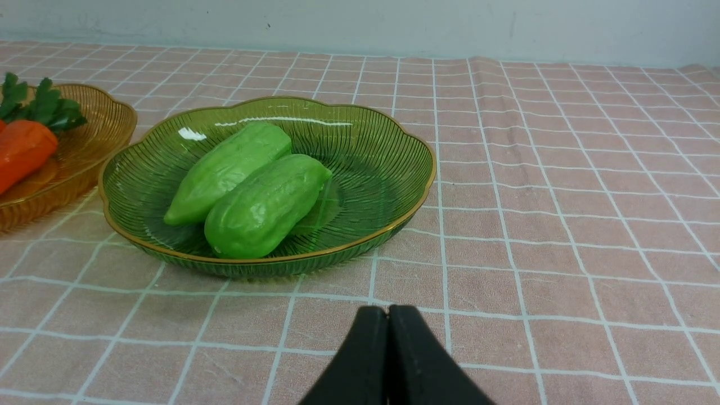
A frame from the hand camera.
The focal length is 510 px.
What is the depth separation between the spot at <255, 298> and the spot at <455, 98>, the farther of the two? (in cm)

28.4

Say the depth of the spot at <576, 159>. (in cm)

48.7

What's the depth to the spot at <597, 346>? (in cm)

29.9

